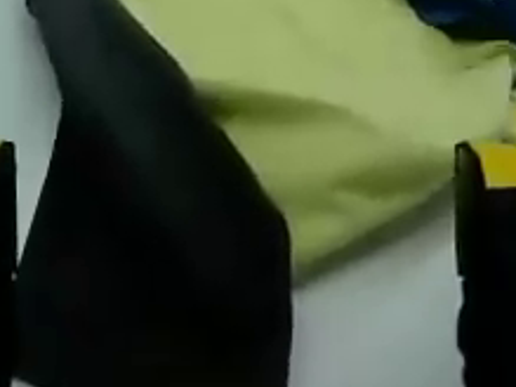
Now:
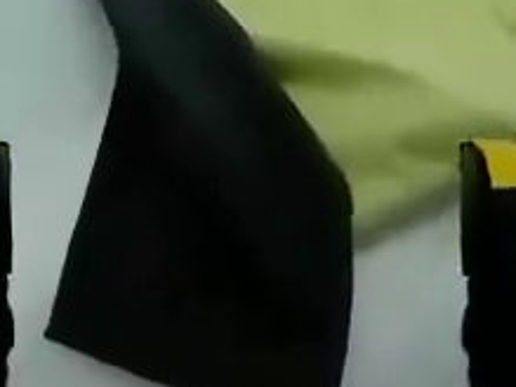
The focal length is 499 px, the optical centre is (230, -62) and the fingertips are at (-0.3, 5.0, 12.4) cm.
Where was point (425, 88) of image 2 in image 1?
[365, 126]
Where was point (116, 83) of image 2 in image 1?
[60, 122]
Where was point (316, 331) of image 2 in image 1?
[254, 364]
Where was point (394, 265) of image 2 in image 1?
[331, 302]
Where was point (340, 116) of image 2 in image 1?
[279, 155]
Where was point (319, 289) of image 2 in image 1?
[255, 322]
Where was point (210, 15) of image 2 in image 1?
[151, 57]
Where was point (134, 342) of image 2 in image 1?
[79, 371]
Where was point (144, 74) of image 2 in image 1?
[87, 113]
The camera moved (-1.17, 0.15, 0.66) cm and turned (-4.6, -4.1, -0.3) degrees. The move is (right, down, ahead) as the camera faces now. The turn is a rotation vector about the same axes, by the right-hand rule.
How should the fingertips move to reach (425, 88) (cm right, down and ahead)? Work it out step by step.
Match in image 1: (365, 126)
Lens distortion: too large to triangulate
Depth by eye ≈ 20.1 cm
Right of the camera ≈ 8.6 cm
Down from the camera ≈ 6.6 cm
From the fingertips = (right, down, depth) − fingertips = (8.6, 6.6, 20.1) − (-0.3, 5.0, 12.4) = (8.9, 1.6, 7.7) cm
Would closing now pinch that exact spot? no
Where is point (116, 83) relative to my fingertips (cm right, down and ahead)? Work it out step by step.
Match in image 1: (60, 122)
Lens distortion: too large to triangulate
Depth by eye ≈ 21.7 cm
Right of the camera ≈ -5.2 cm
Down from the camera ≈ 6.6 cm
From the fingertips = (right, down, depth) − fingertips = (-5.2, 6.6, 21.7) − (-0.3, 5.0, 12.4) = (-4.9, 1.6, 9.3) cm
Would closing now pinch that exact spot? no
